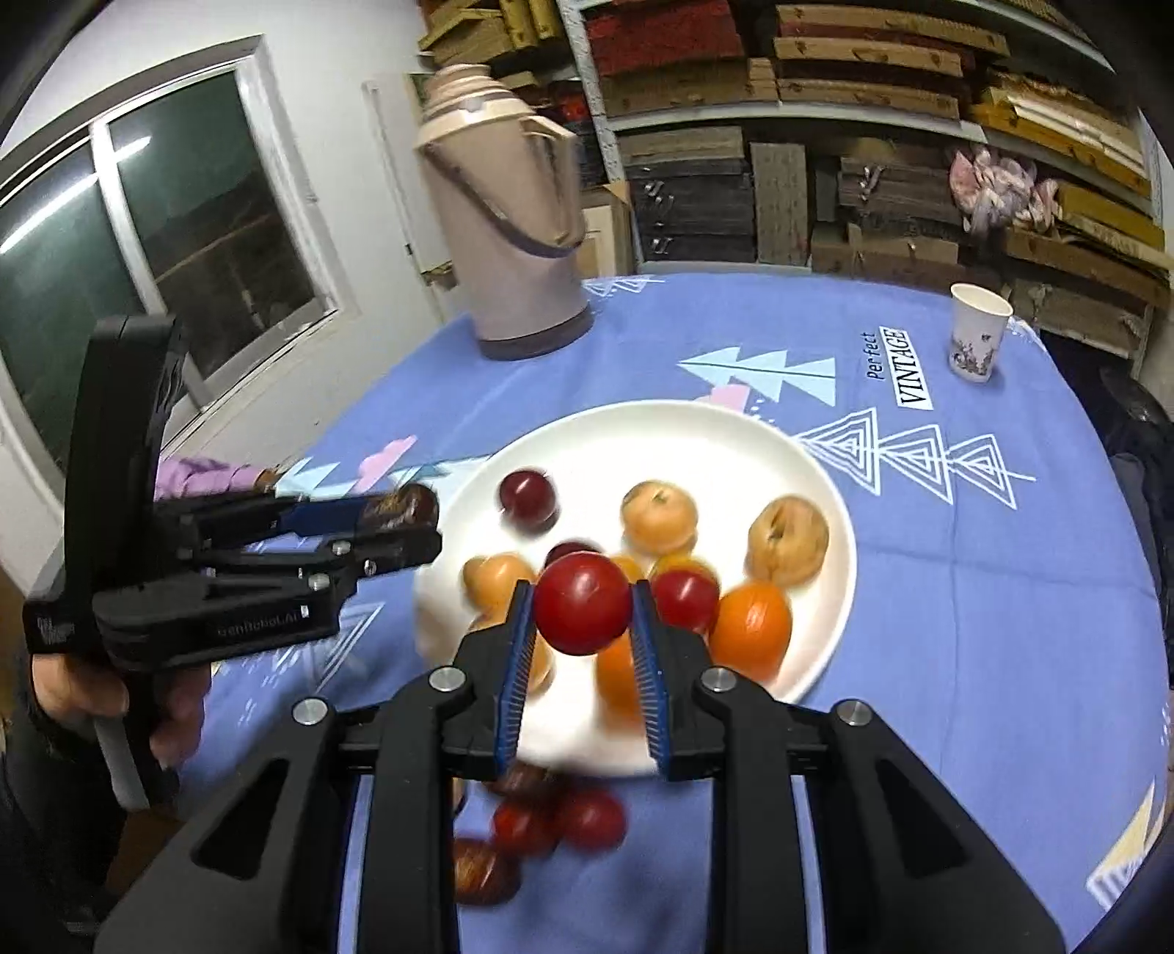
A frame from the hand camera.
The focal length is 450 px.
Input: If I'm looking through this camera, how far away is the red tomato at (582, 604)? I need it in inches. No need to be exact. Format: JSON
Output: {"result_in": 4}
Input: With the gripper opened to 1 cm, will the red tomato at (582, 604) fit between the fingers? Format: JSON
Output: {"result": false}
